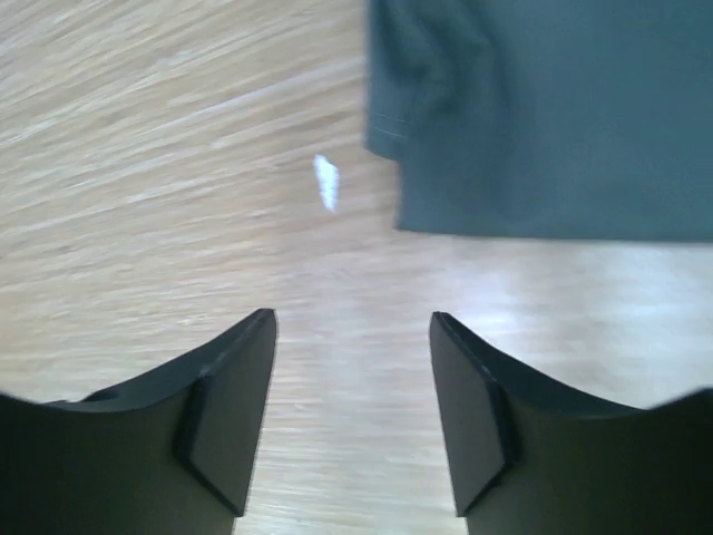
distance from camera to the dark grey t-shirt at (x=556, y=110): 18.4 cm
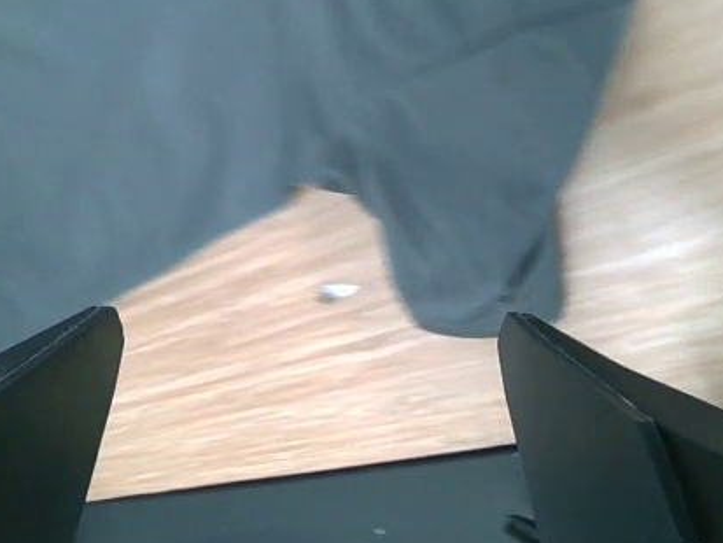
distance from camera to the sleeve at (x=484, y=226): 26.5 cm
